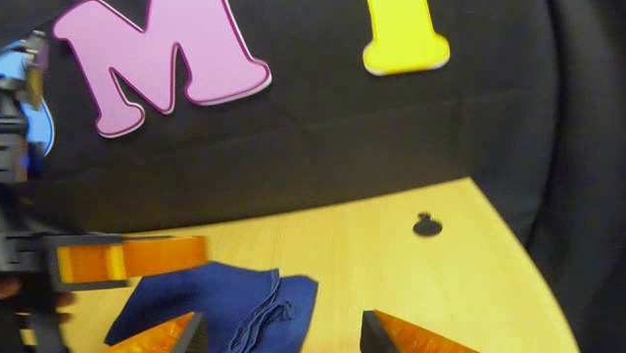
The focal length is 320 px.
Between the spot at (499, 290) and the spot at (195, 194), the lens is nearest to the spot at (499, 290).
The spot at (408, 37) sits 48.1 centimeters from the camera.
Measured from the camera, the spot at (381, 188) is 64.4 centimeters away.
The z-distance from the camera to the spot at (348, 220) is 61.5 centimeters.
